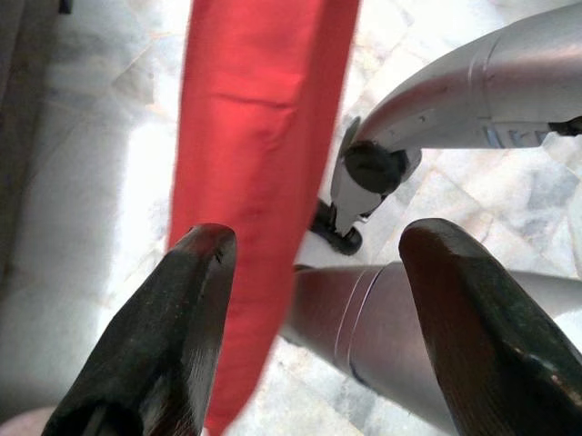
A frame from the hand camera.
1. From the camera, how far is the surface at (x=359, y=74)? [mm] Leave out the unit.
902
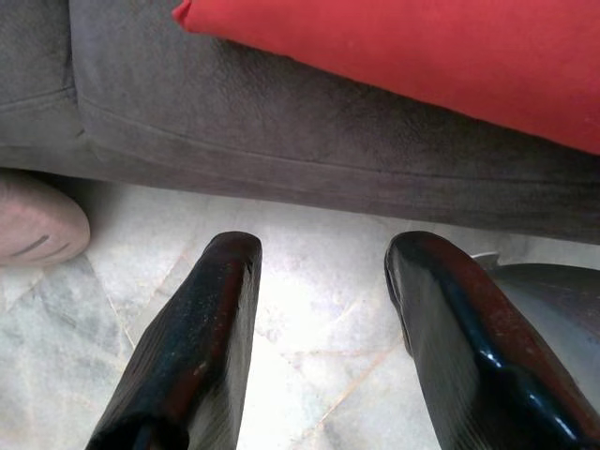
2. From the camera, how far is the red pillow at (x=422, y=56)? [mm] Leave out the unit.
150
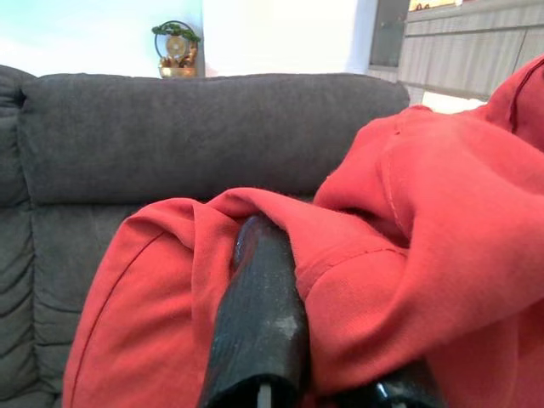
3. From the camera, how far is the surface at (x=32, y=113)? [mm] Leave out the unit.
522
